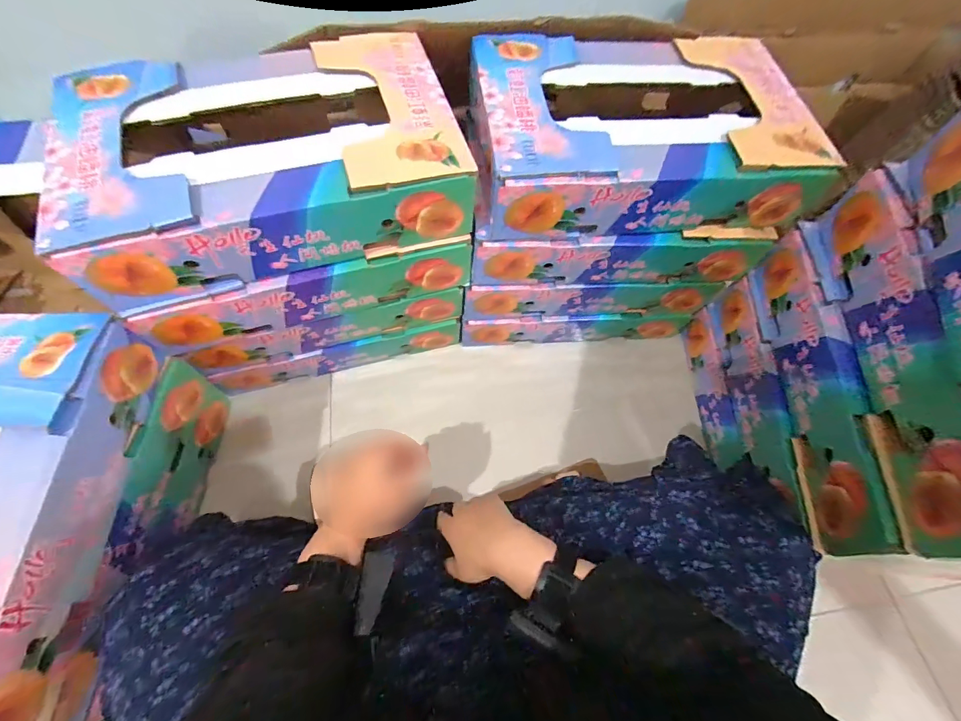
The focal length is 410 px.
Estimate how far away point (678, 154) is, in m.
0.475
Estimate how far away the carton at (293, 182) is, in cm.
47.3
